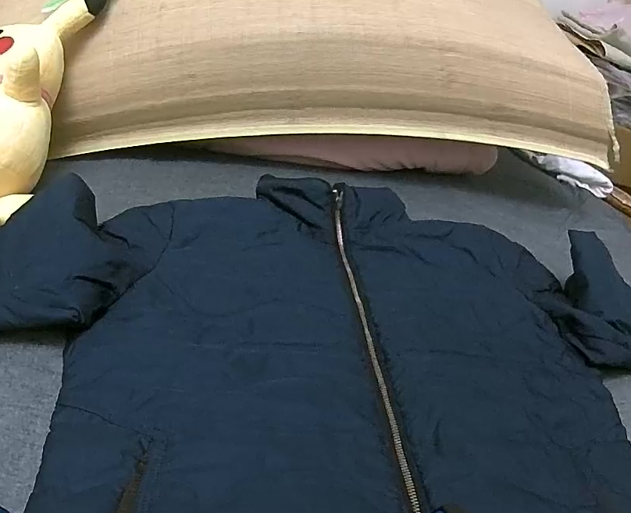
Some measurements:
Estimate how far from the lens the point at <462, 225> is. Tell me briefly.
I'd say 56.2 cm.
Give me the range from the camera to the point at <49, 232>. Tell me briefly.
36.2 cm or so.
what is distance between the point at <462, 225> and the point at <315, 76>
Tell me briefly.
I'd say 31.1 cm.
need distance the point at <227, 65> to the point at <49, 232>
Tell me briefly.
42.4 cm
